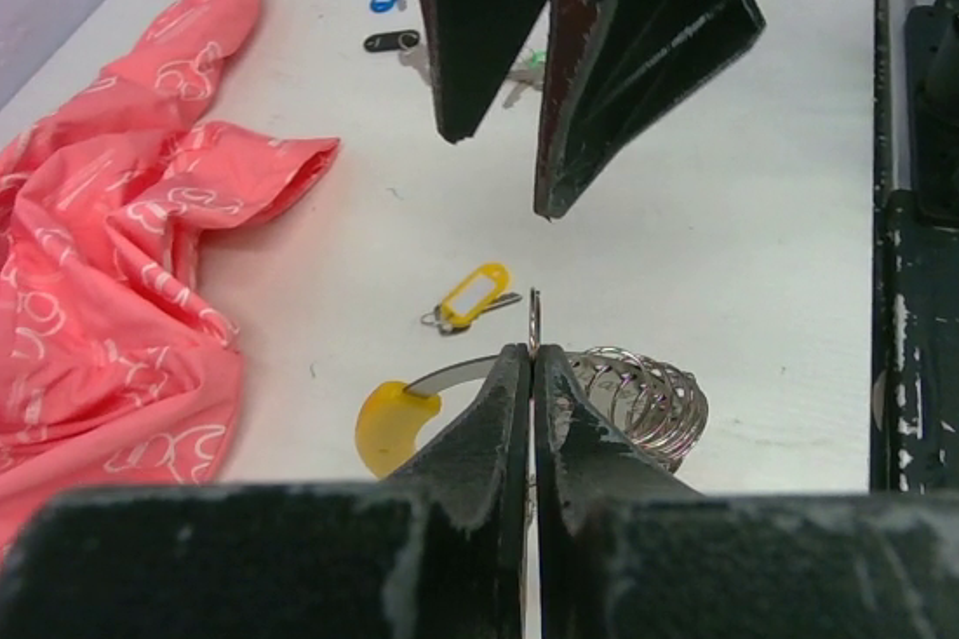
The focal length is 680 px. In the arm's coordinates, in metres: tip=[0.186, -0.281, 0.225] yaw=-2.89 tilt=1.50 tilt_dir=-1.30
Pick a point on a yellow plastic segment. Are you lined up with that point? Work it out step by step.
Yellow plastic segment: at (395, 415)
Spot straight below the gripper: (608, 566)
Error right in the picture ≈ -0.039 m
Error up in the picture ≈ -0.001 m
Picture right, in the arm's axes = (cos(yaw), sin(yaw)) = (cos(-2.89), sin(-2.89)) = (-0.969, -0.249)
Picture up, in the arm's axes = (-sin(yaw), cos(yaw)) = (0.249, -0.969)
Move = error right × picture right + error up × picture up = -0.039 × (-0.969, -0.249) + (-0.001) × (0.249, -0.969) = (0.038, 0.011) m
New position = tip + move = (0.186, -0.281) + (0.038, 0.011) = (0.224, -0.270) m
Length of the move = √(0.038² + 0.011²) = 0.040 m
Lined up (within 0.02 m)? 0.040 ≥ 0.02, so no
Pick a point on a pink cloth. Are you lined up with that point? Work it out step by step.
Pink cloth: at (108, 368)
Spot straight below the gripper: (608, 566)
Error right in the picture ≈ -0.261 m
Error up in the picture ≈ 0.099 m
Picture right, in the arm's axes = (cos(yaw), sin(yaw)) = (cos(-2.89), sin(-2.89)) = (-0.969, -0.249)
Picture up, in the arm's axes = (-sin(yaw), cos(yaw)) = (0.249, -0.969)
Move = error right × picture right + error up × picture up = -0.261 × (-0.969, -0.249) + 0.099 × (0.249, -0.969) = (0.278, -0.031) m
New position = tip + move = (0.186, -0.281) + (0.278, -0.031) = (0.464, -0.312) m
Length of the move = √(0.278² + (-0.031)²) = 0.280 m
Lined up (within 0.02 m)? 0.280 ≥ 0.02, so no
